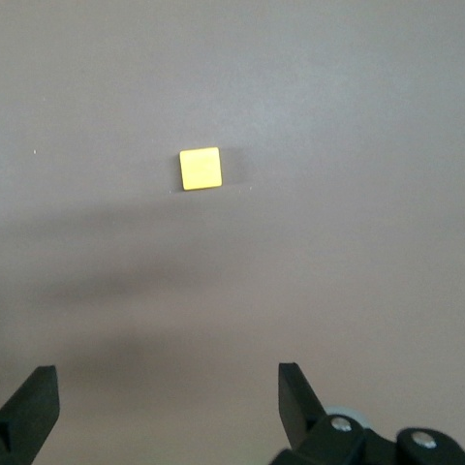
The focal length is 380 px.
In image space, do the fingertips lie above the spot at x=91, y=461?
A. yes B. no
A.
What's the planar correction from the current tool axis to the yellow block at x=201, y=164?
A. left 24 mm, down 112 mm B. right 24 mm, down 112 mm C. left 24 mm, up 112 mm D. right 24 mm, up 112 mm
D.
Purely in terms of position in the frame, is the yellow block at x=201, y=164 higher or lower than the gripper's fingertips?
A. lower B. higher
B.
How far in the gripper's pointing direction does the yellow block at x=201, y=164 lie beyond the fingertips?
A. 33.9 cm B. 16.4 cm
A.
